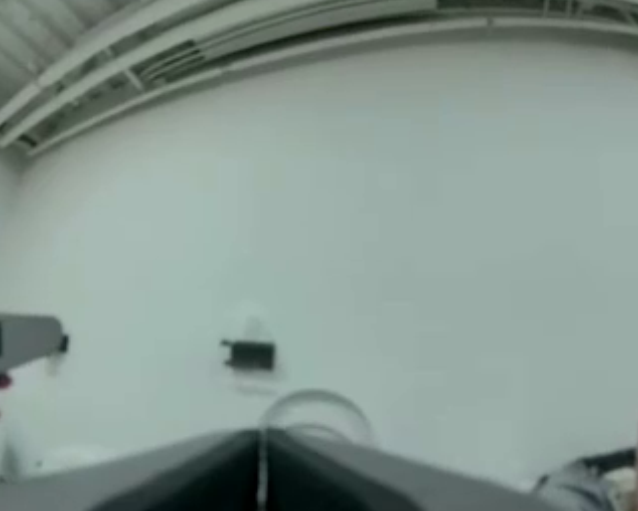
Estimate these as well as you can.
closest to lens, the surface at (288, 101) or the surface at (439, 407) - the surface at (439, 407)
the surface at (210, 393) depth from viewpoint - 979 millimeters
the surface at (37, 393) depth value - 1109 millimeters
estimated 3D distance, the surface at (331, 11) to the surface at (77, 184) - 1804 millimeters
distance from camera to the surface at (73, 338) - 1178 millimeters
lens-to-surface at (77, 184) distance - 1575 millimeters
